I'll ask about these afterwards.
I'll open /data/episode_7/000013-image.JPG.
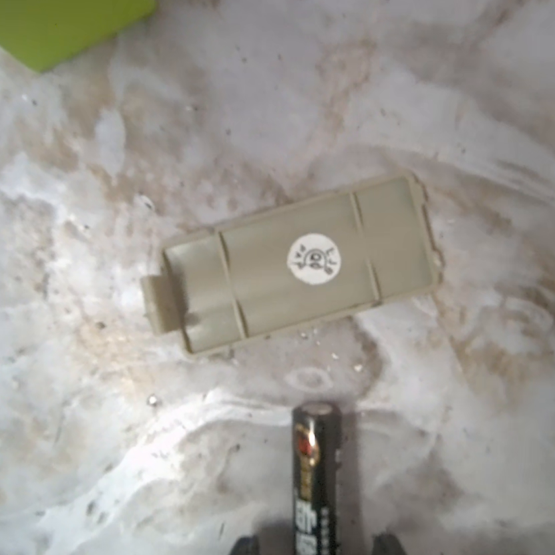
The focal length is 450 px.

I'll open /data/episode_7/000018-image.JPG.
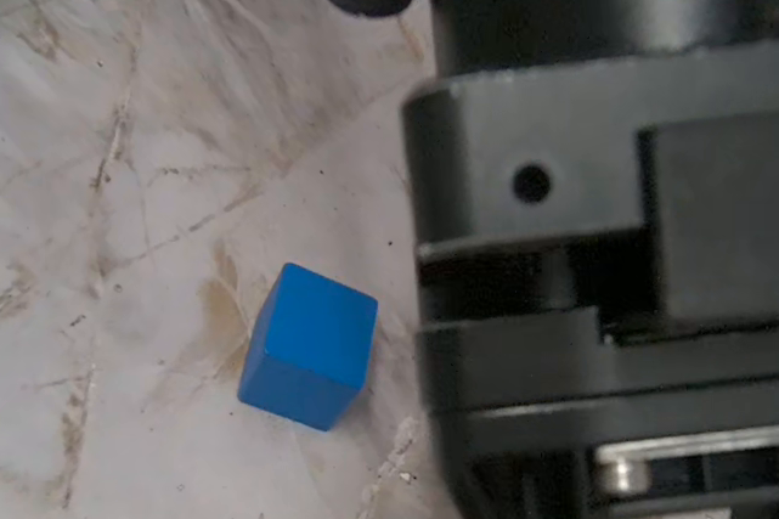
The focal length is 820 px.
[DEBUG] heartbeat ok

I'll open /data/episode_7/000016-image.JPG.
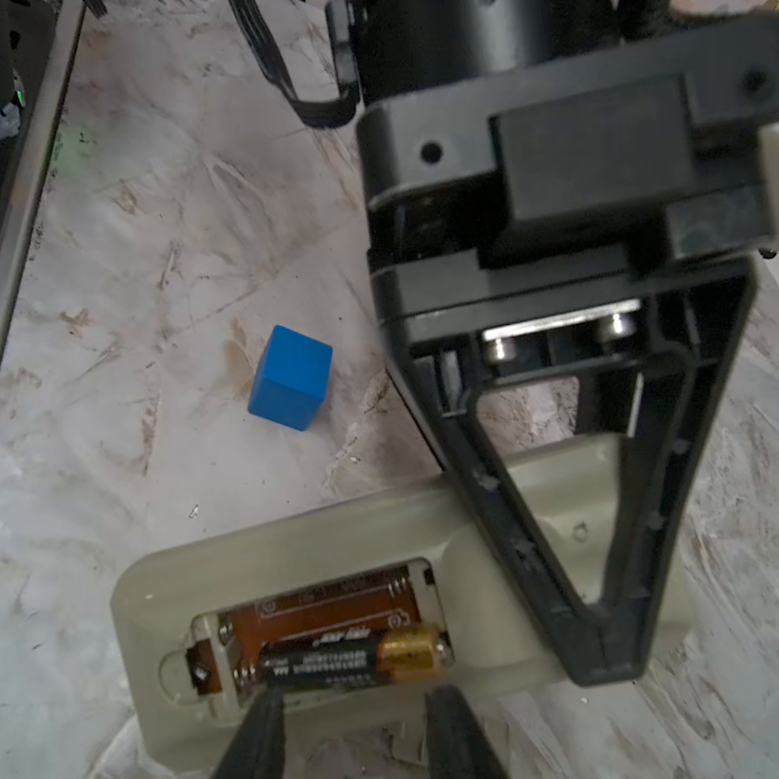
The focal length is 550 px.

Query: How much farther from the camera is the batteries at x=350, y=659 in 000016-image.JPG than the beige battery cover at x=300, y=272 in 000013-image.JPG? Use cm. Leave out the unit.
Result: 2.4
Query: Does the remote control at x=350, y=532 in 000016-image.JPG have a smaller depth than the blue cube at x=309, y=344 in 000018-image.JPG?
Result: Yes
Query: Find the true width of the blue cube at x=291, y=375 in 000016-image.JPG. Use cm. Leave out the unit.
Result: 3.3
